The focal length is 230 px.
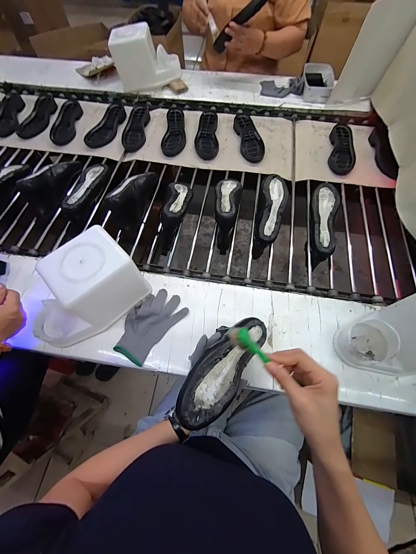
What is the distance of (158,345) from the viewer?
0.535 meters

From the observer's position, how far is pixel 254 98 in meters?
1.003

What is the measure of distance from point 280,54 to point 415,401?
133.7 centimetres

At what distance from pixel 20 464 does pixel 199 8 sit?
1.772 meters

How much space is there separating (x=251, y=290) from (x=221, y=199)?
290 millimetres

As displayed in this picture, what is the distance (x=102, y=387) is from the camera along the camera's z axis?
1208 millimetres

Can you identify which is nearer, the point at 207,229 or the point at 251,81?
the point at 207,229

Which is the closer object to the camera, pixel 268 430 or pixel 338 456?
pixel 338 456

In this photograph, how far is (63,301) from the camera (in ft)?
1.374

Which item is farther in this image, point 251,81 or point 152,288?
point 251,81

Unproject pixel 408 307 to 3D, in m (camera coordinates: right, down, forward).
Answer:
(0.388, 0.059, 0.447)

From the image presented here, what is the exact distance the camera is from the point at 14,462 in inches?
29.03

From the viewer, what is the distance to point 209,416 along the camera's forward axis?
32.5 centimetres

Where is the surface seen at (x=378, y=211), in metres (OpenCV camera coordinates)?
(0.572, -0.220, 0.774)

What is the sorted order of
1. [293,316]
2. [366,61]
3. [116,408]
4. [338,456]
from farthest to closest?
[116,408]
[366,61]
[293,316]
[338,456]

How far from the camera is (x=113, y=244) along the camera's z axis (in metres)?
0.465

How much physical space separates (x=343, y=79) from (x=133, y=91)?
862 millimetres

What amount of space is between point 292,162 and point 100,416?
1.435 metres

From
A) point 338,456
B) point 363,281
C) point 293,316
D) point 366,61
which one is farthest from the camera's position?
point 366,61

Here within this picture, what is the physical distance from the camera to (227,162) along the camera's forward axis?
860 millimetres

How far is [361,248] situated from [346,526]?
0.657 metres

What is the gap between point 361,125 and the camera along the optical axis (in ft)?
3.160

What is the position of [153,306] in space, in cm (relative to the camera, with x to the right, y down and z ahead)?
(-13.1, 7.2, 55.4)
